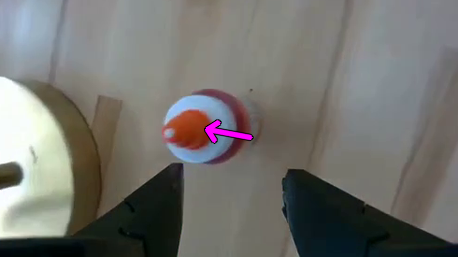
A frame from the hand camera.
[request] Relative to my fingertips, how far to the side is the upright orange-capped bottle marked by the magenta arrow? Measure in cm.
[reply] left by 1.1
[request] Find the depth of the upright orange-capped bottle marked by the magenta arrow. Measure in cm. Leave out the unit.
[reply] 11.6
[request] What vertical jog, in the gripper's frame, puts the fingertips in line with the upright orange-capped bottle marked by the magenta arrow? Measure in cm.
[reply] up by 1.4
